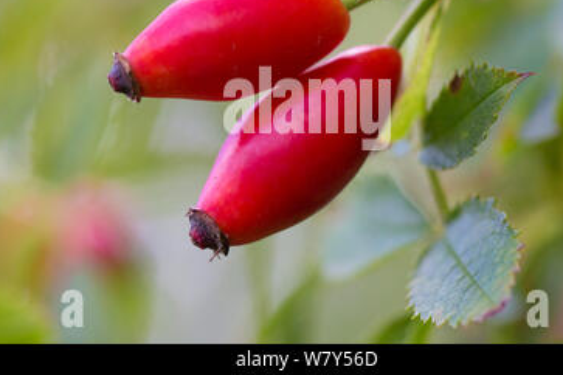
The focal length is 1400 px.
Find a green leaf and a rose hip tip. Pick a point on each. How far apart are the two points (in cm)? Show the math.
Green leaf: at (467, 267), depth ≈ 13.1 cm
Rose hip tip: at (207, 233), depth ≈ 12.1 cm
Offset across the image ≈ 2.4 cm
Depth offset = 13.1 − 12.1 = 1.0 cm
Total distance = √(offset across the image² + depth offset²) = √(2.4² + 1.0²) = 2.6 cm
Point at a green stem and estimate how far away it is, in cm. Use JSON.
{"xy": [422, 6], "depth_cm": 13.5}
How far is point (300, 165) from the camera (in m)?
0.122
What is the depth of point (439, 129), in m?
0.140
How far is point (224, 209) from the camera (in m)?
0.120
